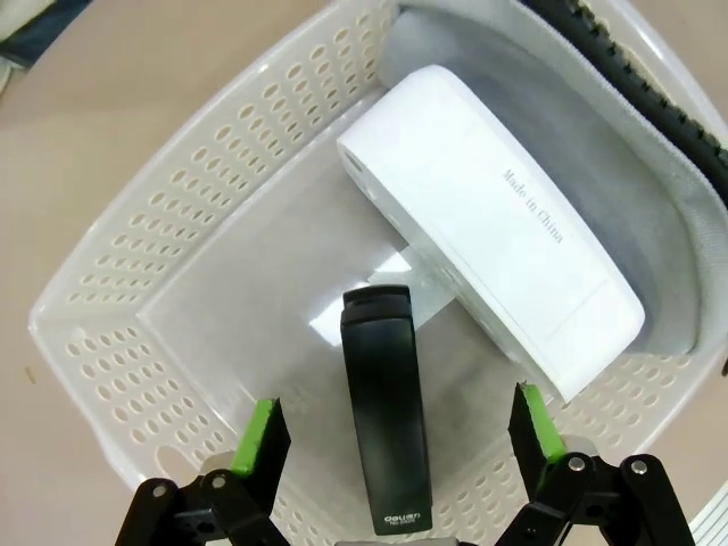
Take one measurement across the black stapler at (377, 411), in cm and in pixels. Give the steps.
True span ≈ 2.8 cm
Edges: (353, 414), (422, 406)
Span in pixels = √((422 − 353)² + (414 − 406)²) = 69 px
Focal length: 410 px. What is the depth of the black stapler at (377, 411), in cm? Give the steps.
Distance = focal length × true span / span in pixels = 410 × 2.8 / 69 = 16.6 cm
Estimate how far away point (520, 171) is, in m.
0.132
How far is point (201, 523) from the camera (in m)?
0.090
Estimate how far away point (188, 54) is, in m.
0.205
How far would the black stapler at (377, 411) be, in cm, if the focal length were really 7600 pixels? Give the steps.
Distance = focal length × true span / span in pixels = 7600 × 2.8 / 69 = 308.4 cm
